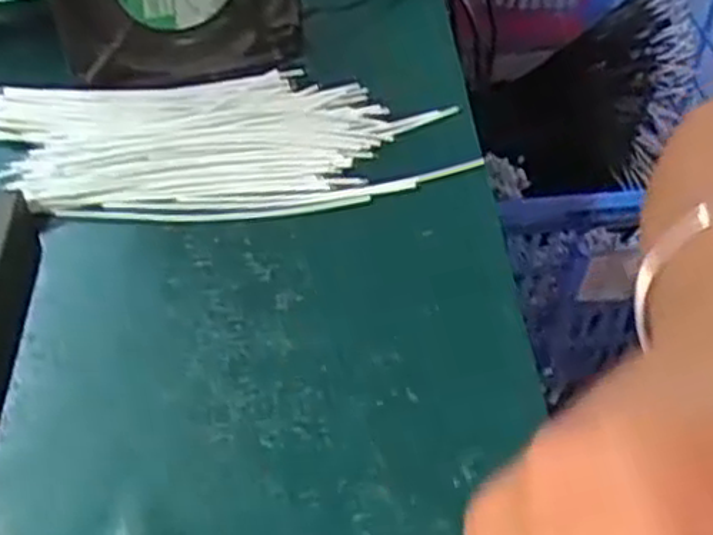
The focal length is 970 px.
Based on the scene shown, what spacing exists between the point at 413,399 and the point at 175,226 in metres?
0.141

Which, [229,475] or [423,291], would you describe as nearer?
[229,475]

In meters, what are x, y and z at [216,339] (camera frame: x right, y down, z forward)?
(-0.056, 0.029, 0.385)

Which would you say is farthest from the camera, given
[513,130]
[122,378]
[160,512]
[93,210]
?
[513,130]

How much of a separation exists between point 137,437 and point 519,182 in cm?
91.0

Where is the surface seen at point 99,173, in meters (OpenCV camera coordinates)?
(-0.118, -0.043, 0.439)

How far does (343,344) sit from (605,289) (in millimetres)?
642

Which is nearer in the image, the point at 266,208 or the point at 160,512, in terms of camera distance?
the point at 160,512

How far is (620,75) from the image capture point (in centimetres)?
132.5

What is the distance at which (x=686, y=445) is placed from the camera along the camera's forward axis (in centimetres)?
13.0

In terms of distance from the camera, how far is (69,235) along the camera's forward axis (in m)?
0.431

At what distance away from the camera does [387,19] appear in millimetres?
557

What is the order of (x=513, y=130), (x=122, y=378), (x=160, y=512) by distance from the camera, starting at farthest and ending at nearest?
(x=513, y=130) > (x=122, y=378) > (x=160, y=512)

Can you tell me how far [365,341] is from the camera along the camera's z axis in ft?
1.252

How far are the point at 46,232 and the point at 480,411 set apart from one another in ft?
0.701

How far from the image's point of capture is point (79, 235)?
431 mm

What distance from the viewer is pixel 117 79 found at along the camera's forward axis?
0.488 metres

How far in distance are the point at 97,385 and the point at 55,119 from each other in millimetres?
165

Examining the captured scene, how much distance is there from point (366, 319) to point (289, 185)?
0.289 ft

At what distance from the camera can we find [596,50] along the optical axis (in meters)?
1.318

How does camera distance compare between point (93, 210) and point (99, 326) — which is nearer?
point (99, 326)

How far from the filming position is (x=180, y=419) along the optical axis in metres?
0.359

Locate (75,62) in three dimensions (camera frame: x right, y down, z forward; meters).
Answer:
(-0.140, -0.102, 0.477)
